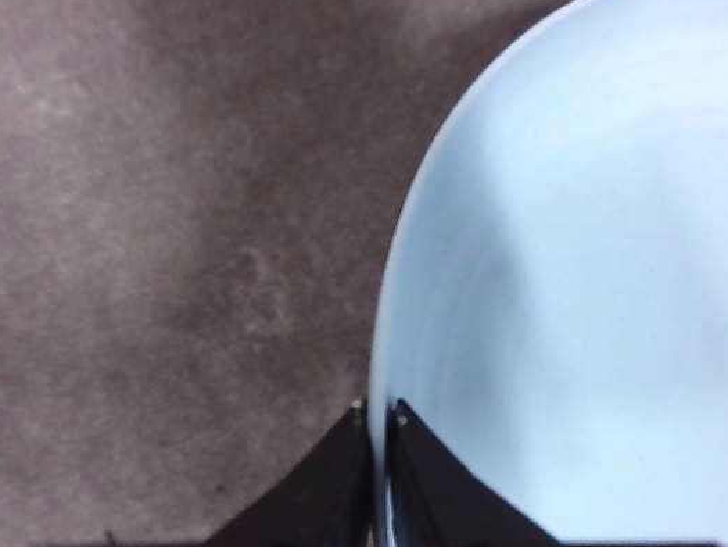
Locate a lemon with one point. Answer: I can't find the lemon in this picture.
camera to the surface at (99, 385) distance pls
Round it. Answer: about 16 centimeters
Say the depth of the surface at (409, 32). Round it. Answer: about 17 centimeters
